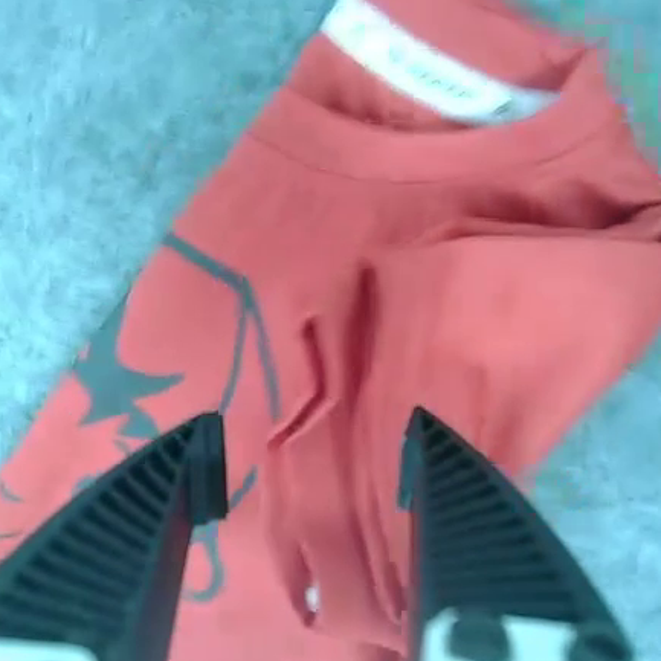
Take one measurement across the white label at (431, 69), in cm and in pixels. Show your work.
Physical span ~ 6.3 cm
Opposite edges: (327, 16), (524, 117)
Span in pixels = sqrt((524 - 327)**2 + (117 - 16)**2) = 221 px
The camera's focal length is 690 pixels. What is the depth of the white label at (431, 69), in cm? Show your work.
Depth = focal length * physical span / span in pixels = 690 * 6.3 / 221 = 19.7 cm
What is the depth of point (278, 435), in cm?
19.8
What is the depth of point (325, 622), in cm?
19.8
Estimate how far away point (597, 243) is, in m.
0.18
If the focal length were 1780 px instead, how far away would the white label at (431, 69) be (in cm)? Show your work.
Depth = focal length * physical span / span in pixels = 1780 * 6.3 / 221 = 50.7 cm
